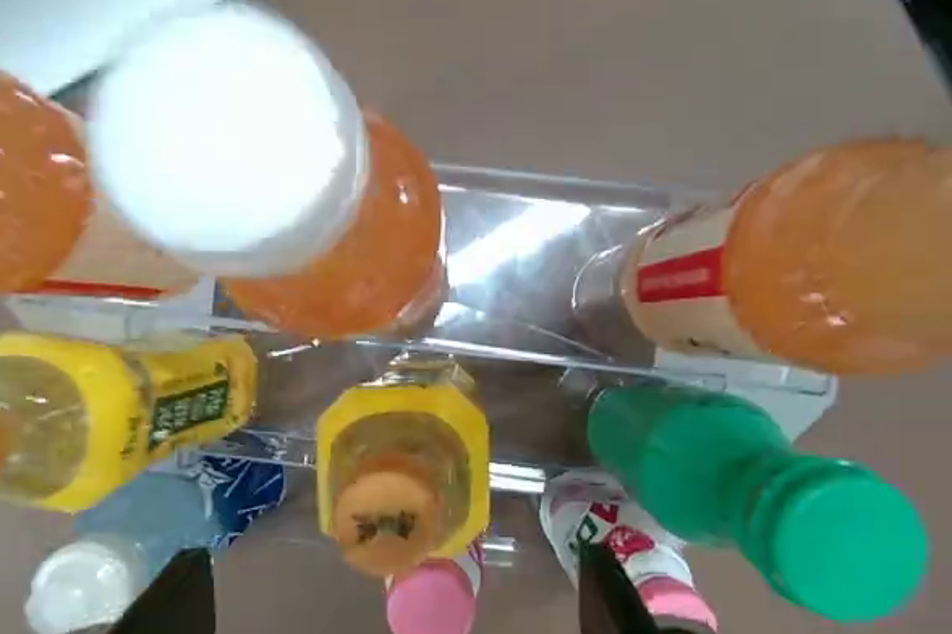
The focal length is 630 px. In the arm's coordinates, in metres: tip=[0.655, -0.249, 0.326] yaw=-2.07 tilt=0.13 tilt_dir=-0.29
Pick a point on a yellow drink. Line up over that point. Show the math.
Yellow drink: at (397, 481)
Spot straight below the gripper: (404, 541)
Offset right in the image ≈ -0.001 m
Offset up in the image ≈ 0.015 m
Image right, in the arm's axes = (cos(yaw), sin(yaw)) = (cos(-2.07), sin(-2.07)) = (-0.479, -0.878)
Image up, in the arm's axes = (-sin(yaw), cos(yaw)) = (0.878, -0.479)
Move = offset right × image right + offset up × image up = -0.001 × (-0.479, -0.878) + 0.015 × (0.878, -0.479) = (0.014, -0.006) m
New position = tip + move = (0.655, -0.249) + (0.014, -0.006) = (0.669, -0.255) m
Distance to move = √(0.014² + (-0.006)²) = 0.015 m
Lined up before moving (within 0.02 m)? 0.015 < 0.02, so yes
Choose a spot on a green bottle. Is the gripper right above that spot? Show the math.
Green bottle: at (760, 490)
Spot straight below the gripper: (404, 541)
Offset right in the image ≈ 0.106 m
Offset up in the image ≈ 0.006 m
Image right, in the arm's axes = (cos(yaw), sin(yaw)) = (cos(-2.07), sin(-2.07)) = (-0.479, -0.878)
Image up, in the arm's axes = (-sin(yaw), cos(yaw)) = (0.878, -0.479)
Move = offset right × image right + offset up × image up = 0.106 × (-0.479, -0.878) + 0.006 × (0.878, -0.479) = (-0.046, -0.096) m
New position = tip + move = (0.655, -0.249) + (-0.046, -0.096) = (0.609, -0.345) m
Distance to move = √((-0.046)² + (-0.096)²) = 0.106 m
Lined up (within 0.02 m)? 0.106 ≥ 0.02, so no
